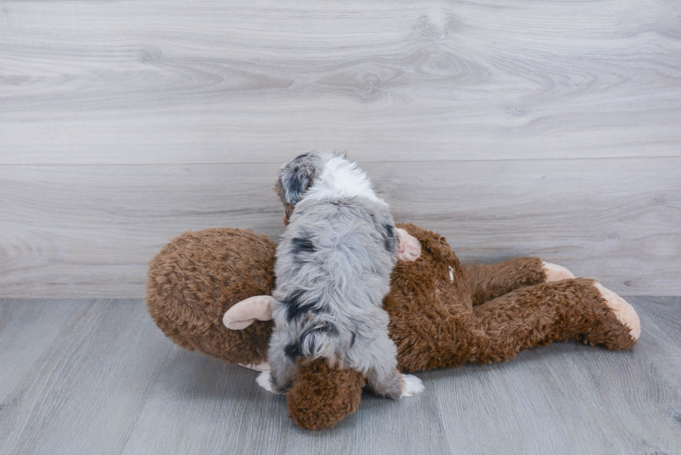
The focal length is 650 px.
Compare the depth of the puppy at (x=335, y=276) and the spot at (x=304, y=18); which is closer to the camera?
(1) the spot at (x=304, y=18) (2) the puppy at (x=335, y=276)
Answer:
2
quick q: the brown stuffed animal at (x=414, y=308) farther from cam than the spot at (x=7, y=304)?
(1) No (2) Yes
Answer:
1
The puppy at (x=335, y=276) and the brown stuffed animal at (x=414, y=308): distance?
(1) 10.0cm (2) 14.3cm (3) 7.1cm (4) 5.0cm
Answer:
2
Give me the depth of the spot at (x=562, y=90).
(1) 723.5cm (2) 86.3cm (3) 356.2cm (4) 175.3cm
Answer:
2
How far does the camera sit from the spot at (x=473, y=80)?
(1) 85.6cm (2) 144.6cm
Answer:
1
